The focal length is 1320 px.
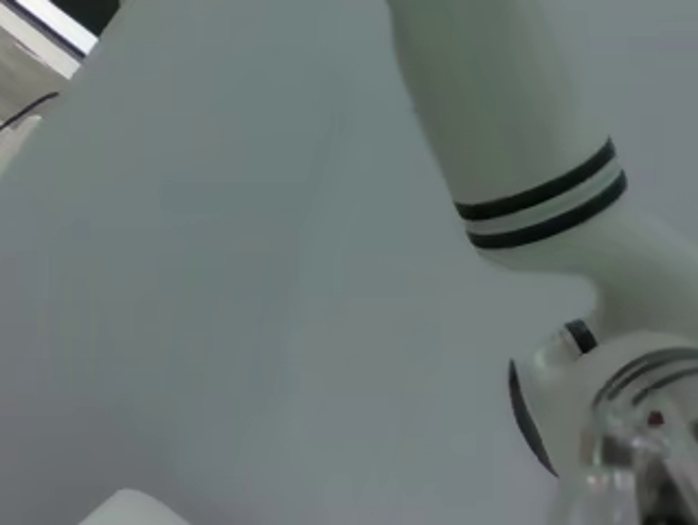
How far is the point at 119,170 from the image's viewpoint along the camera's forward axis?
734mm

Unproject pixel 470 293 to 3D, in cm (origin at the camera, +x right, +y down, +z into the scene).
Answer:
(6.5, 1.6, 71.7)

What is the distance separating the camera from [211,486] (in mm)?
742

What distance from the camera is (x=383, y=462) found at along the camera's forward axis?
0.730 meters

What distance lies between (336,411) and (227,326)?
0.251 ft

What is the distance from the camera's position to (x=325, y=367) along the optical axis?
729 millimetres

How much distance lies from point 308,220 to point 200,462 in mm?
148

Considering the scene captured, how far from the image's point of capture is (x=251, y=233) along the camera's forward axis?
0.728 meters

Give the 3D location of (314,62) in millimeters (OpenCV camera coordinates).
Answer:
(-18, -109, 717)

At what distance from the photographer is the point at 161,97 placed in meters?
0.729

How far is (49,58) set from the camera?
365.7 cm

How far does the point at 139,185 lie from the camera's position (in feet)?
2.405

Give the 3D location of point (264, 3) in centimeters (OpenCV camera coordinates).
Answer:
(-4.6, -14.1, 71.8)

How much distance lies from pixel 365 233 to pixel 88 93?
6.81 inches

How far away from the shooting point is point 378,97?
71.5cm

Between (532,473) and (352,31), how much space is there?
256mm

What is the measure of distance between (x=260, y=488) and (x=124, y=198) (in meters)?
0.178

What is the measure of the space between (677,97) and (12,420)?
40.5cm
